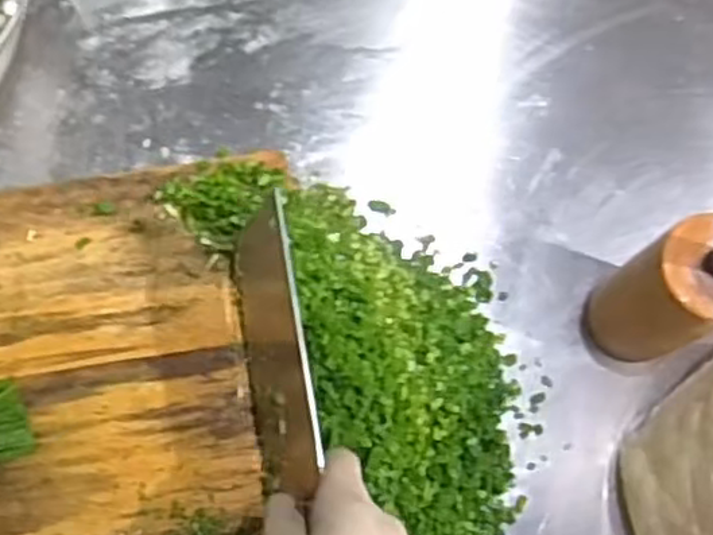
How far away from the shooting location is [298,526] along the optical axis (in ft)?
1.49

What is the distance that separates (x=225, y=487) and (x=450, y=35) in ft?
1.30

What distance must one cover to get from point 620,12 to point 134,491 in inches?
20.49

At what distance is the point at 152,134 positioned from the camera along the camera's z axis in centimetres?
65.4

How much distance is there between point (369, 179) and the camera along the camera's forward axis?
67.3cm

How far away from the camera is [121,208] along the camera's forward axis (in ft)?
1.97

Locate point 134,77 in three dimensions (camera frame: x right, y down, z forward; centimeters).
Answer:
(-16.5, -13.4, 66.5)

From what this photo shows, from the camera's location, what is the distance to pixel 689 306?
1.782 feet

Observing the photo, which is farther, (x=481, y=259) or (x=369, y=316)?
(x=481, y=259)

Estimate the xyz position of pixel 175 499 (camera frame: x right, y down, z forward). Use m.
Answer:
(-0.119, 0.152, 0.545)

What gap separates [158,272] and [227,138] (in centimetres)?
12.9

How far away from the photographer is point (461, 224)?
2.183ft

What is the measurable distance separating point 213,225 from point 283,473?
0.18m

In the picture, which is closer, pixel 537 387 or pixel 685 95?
pixel 537 387

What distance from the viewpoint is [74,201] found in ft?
1.96

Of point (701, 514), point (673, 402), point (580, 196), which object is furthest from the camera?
point (580, 196)

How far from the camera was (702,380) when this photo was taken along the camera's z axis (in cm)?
60.3

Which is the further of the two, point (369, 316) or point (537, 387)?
point (537, 387)

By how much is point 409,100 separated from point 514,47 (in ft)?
0.31

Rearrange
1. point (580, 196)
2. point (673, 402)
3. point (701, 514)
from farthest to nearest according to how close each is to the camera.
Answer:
1. point (580, 196)
2. point (673, 402)
3. point (701, 514)

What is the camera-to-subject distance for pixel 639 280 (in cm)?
60.8

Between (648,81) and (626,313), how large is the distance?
212 mm

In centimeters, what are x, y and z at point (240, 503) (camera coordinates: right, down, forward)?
(-7.7, 15.6, 54.8)
